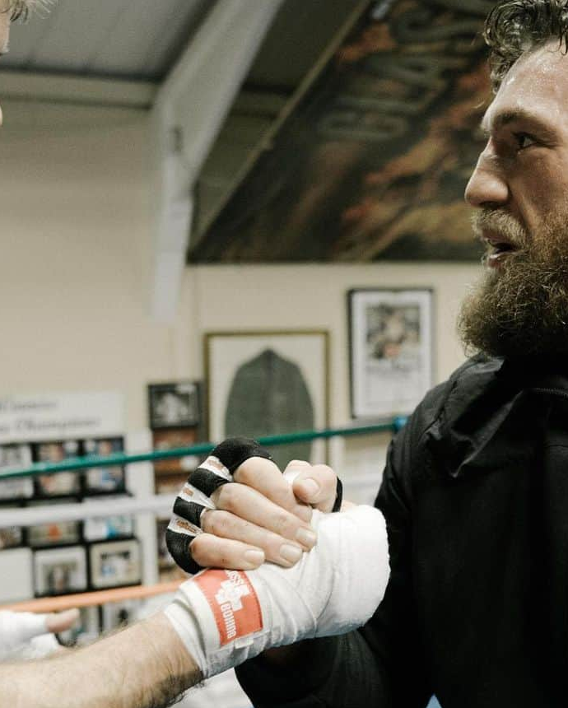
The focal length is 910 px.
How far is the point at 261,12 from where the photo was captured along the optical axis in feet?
14.5

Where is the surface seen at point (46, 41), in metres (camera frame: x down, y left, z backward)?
(-1.70, 1.29, -4.92)

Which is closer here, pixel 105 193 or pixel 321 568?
pixel 321 568

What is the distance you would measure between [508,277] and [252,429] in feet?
15.6

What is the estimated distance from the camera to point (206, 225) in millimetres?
5464

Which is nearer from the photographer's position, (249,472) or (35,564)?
(249,472)

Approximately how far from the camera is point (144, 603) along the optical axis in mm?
5880

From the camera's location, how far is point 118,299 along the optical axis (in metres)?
5.59

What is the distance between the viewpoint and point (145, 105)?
218 inches

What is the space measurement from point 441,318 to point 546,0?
5.59 m

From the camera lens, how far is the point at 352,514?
1068 mm

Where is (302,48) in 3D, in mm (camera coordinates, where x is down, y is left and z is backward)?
(-1504, -89, -4530)

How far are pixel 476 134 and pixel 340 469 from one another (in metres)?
2.36

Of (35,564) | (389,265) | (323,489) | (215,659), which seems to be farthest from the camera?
(389,265)

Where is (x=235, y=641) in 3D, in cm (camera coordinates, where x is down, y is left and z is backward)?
(29, 5, -92)

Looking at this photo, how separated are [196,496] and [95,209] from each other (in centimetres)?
471

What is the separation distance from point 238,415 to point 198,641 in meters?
4.97

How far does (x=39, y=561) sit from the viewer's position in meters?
5.40

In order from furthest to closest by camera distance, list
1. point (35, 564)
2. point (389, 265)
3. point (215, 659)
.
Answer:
point (389, 265) → point (35, 564) → point (215, 659)

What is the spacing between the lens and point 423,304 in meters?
6.63

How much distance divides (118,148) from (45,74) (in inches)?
24.4

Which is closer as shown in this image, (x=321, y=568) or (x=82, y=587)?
(x=321, y=568)

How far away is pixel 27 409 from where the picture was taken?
5.31 m
